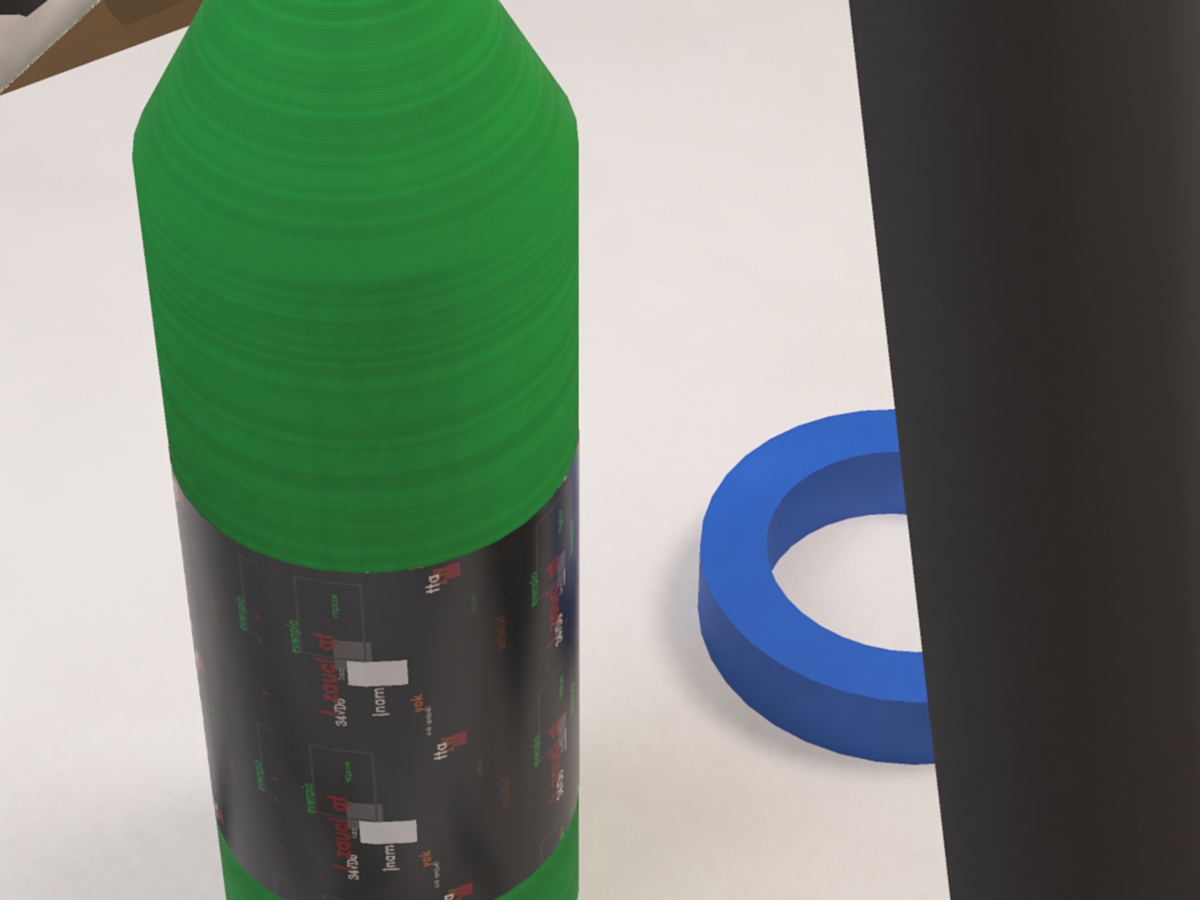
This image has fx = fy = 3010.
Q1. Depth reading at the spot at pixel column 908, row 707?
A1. 768 mm from the camera.

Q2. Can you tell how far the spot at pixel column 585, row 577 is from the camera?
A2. Approximately 832 mm.

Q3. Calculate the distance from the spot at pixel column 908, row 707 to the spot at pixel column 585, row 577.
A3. Somewhere around 109 mm.

